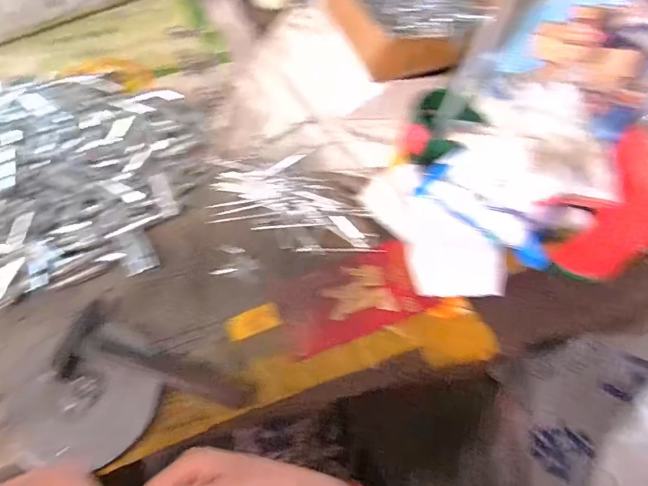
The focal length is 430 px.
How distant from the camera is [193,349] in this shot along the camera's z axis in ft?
1.31

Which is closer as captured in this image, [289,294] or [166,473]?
[166,473]

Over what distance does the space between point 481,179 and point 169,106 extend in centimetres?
39.4

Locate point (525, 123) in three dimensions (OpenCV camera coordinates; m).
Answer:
(0.176, -0.105, 0.393)

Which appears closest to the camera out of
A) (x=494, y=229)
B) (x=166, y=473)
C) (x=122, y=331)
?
(x=166, y=473)

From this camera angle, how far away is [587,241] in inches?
17.30

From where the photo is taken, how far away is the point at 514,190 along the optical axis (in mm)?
366

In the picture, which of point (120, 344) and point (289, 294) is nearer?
point (120, 344)

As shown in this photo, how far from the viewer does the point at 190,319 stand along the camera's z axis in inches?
16.26

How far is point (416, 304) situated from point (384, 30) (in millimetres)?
283

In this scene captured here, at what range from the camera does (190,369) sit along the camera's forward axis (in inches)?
15.33

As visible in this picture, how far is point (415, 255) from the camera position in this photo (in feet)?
1.33

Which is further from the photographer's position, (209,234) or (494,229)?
(209,234)

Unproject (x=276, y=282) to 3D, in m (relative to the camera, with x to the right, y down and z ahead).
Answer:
(-0.051, 0.041, 0.446)

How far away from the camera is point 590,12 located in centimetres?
50.2

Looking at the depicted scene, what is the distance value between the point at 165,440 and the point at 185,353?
0.246 feet

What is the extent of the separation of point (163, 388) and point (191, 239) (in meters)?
0.16

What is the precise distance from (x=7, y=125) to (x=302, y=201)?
32.4 centimetres

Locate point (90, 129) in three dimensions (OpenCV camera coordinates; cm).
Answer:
(-26.4, -12.8, 46.8)

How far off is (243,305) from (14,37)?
0.54 meters

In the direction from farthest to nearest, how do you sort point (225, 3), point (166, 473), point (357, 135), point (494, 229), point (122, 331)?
point (225, 3) > point (357, 135) > point (122, 331) > point (494, 229) > point (166, 473)

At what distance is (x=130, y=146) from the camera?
47.7 centimetres

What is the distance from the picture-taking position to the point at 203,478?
0.28 metres
